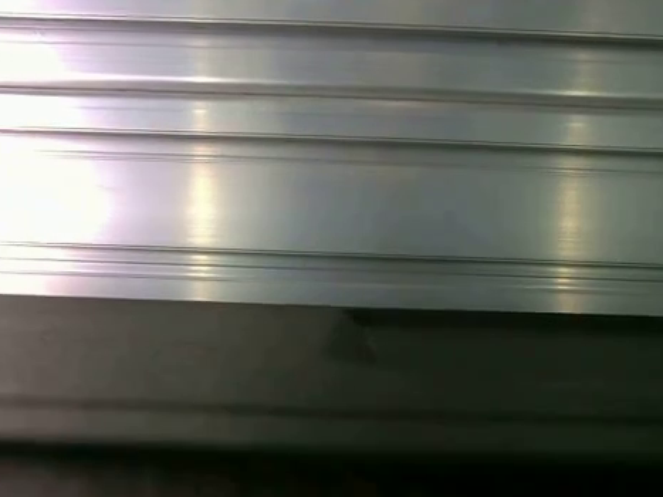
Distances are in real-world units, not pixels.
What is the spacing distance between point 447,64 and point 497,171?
0.150ft

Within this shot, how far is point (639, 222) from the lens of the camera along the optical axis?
0.221m

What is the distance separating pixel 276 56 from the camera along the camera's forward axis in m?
0.202

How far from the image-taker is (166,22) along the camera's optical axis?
204 mm

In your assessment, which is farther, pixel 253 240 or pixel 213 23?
pixel 253 240

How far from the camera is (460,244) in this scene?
228 mm

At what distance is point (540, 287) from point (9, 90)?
0.220 meters

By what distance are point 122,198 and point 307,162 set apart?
0.074 metres

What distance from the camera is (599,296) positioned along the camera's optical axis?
23.4 cm

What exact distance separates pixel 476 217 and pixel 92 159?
0.497ft

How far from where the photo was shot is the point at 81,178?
22.3cm

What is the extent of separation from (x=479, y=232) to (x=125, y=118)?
14.1 cm

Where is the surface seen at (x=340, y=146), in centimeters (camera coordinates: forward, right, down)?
(21.2, 0.3, -3.8)

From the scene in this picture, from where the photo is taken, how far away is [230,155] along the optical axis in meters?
0.219

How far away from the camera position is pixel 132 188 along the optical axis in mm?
223

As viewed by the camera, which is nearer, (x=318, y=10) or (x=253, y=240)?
(x=318, y=10)

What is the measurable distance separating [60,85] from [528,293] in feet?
0.653

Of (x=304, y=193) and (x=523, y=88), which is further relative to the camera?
(x=304, y=193)

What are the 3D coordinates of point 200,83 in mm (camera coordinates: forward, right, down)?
(204, -46, -59)

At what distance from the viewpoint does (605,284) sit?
0.758ft

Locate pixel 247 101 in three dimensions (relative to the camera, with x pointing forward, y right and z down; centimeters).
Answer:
(20.4, -3.0, -5.3)
